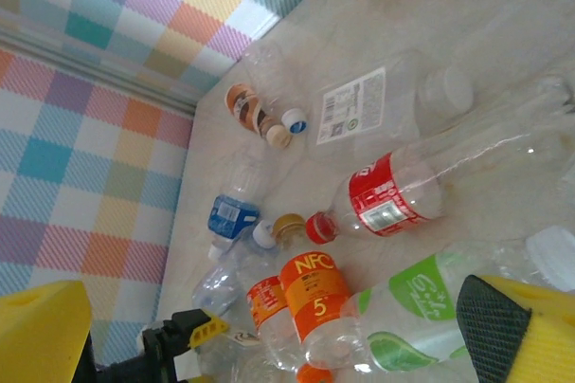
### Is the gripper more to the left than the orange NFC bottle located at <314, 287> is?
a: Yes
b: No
a: Yes

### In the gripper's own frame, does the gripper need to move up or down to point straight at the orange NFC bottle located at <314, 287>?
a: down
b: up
a: down

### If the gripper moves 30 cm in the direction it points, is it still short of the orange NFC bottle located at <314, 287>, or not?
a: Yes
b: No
b: No

